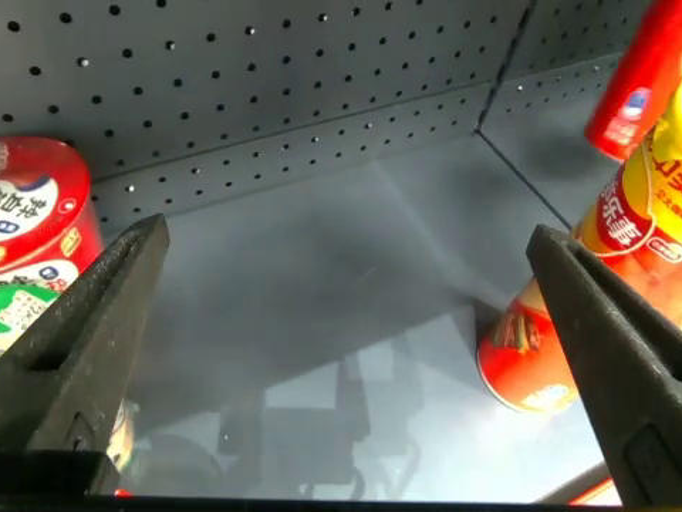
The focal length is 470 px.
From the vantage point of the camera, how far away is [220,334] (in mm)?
316

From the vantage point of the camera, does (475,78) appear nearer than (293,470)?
No

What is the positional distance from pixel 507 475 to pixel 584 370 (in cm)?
22.0

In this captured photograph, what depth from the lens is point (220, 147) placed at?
1.126 ft

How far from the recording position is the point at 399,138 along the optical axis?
0.43 m

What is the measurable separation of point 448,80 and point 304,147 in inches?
5.33

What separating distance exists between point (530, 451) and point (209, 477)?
7.86 inches

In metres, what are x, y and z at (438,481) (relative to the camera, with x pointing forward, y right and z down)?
(0.282, 0.059, 0.136)

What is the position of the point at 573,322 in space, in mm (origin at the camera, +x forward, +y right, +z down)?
(109, 53, 15)

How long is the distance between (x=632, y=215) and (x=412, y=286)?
0.606 ft

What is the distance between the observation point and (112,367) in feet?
0.30

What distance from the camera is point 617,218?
0.644 ft

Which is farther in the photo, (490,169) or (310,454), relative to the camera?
(490,169)

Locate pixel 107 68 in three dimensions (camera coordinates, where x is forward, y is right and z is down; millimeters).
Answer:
(258, -134, -107)

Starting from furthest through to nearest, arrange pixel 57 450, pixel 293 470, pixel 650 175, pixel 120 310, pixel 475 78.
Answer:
pixel 475 78, pixel 293 470, pixel 650 175, pixel 120 310, pixel 57 450

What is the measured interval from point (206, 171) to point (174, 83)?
79mm

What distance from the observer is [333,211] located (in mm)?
391

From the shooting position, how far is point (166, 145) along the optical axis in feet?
1.04

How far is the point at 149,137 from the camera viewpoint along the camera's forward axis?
1.007 ft

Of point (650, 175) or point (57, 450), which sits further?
point (650, 175)

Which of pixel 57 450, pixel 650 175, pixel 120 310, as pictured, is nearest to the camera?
pixel 57 450

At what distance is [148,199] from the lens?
1.138 ft

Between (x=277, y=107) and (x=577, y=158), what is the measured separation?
12.04 inches
